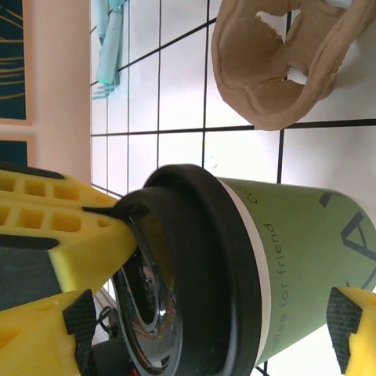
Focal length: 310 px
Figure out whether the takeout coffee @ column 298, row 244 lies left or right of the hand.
right
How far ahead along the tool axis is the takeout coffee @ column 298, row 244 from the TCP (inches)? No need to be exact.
1
